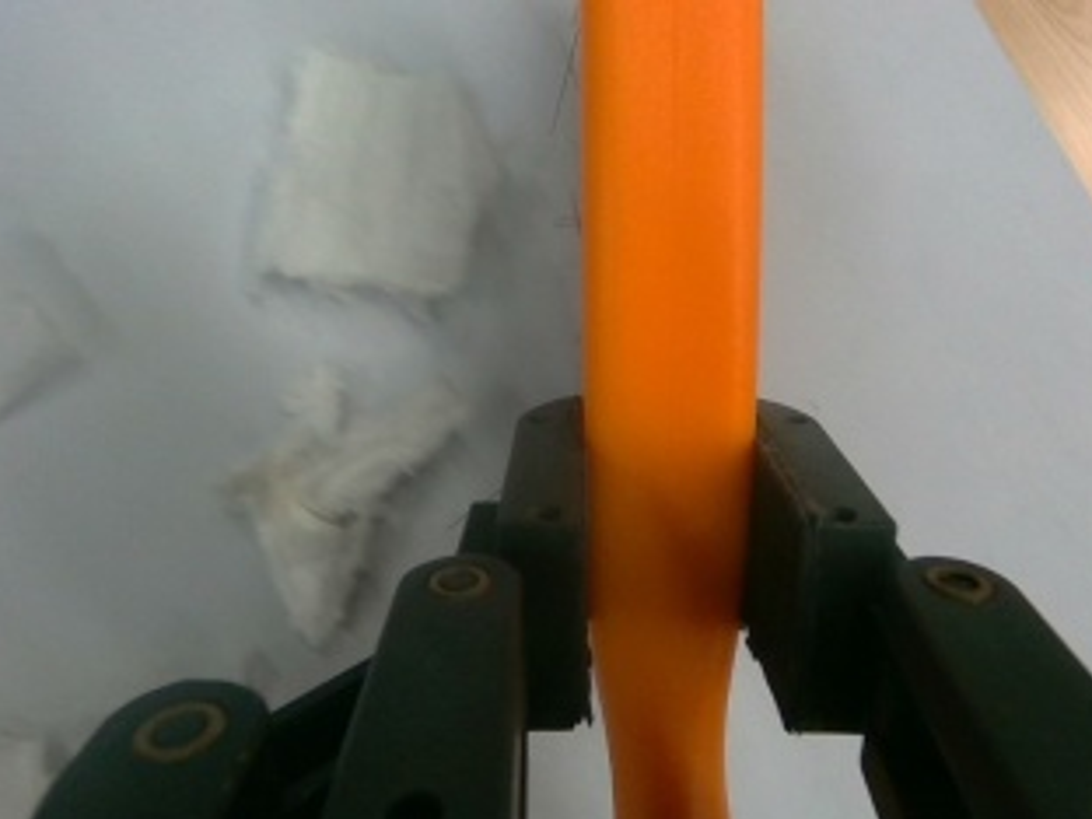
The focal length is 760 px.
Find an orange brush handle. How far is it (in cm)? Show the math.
Pixel: (670, 47)
Endpoints: (586, 420), (754, 420)
Size in the image = 754 - 586 = 168 px
Real size ≈ 2.0 cm
Distance = focal length * real size / size in the image = 760 * 2.0 / 168 = 9.0 cm
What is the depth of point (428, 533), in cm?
15.3
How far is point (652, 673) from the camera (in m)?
0.097
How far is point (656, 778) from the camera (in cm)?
10.3
